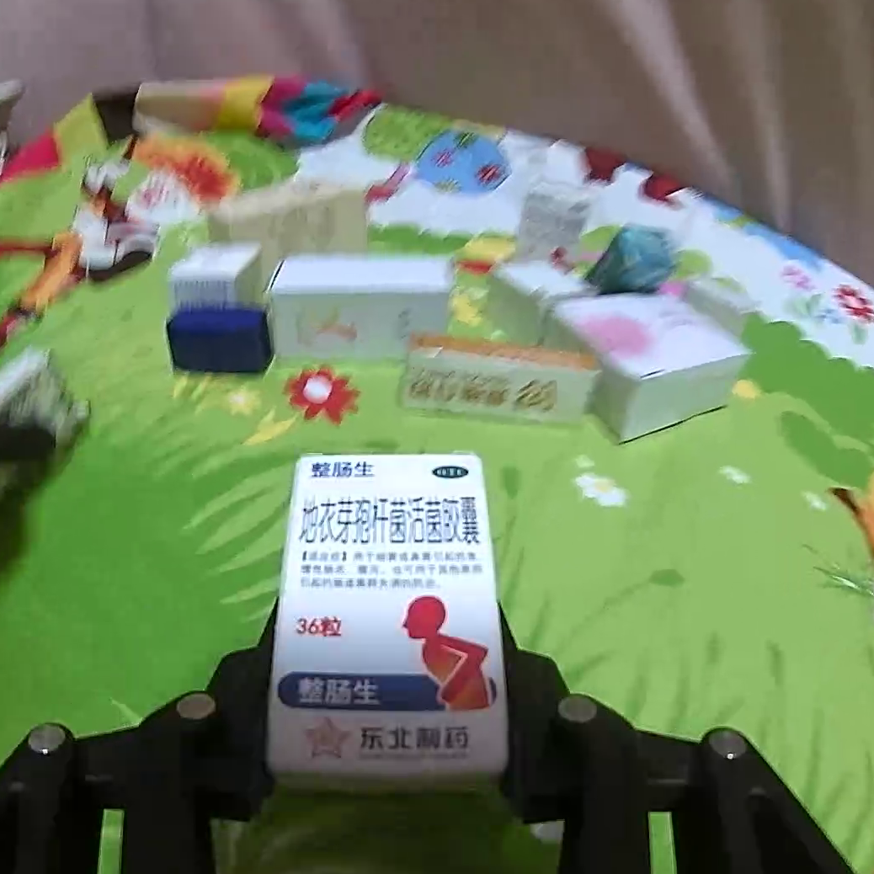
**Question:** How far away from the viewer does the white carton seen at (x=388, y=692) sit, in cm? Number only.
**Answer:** 8.3

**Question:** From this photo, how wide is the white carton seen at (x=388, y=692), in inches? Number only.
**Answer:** 1.6

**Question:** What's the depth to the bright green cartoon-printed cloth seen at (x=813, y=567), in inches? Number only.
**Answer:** 6.4

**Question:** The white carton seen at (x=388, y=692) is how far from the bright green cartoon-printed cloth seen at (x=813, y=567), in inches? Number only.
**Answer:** 7.8

